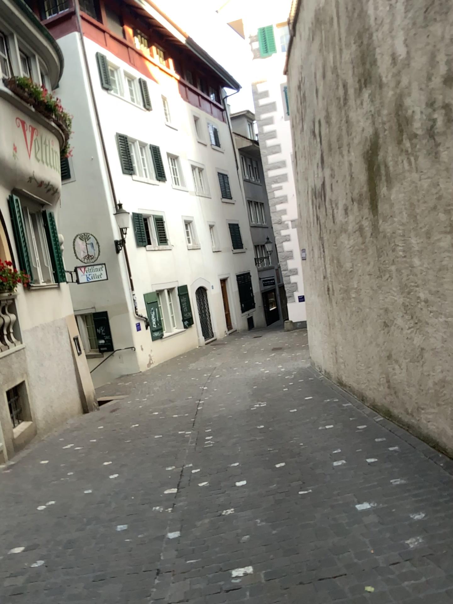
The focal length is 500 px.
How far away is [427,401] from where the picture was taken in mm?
4230

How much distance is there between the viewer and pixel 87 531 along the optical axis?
3.73m

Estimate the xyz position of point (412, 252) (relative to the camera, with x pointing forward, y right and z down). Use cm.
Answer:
(413, 155, -35)

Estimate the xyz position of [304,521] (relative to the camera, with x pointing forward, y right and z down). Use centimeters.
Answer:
(323, 51, 146)

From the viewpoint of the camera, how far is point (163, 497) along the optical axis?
13.9ft

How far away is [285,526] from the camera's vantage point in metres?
3.22

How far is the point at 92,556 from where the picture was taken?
3.27m

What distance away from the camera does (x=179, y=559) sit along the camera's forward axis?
3023 millimetres

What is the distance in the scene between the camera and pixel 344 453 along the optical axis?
453cm

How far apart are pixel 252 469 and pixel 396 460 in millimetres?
1267

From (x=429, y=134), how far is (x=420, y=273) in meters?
1.14

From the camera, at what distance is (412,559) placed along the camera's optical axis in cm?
255

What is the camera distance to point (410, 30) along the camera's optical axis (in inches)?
143

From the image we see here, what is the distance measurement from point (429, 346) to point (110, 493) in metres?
3.09

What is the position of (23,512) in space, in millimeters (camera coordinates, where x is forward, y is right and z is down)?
(4352, -1756, 1885)
